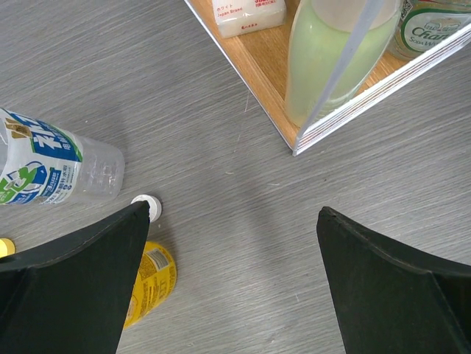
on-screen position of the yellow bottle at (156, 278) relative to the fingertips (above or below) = below
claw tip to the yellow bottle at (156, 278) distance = 14.7 centimeters
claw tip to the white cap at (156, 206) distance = 17.4 centimeters
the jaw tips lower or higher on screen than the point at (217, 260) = higher
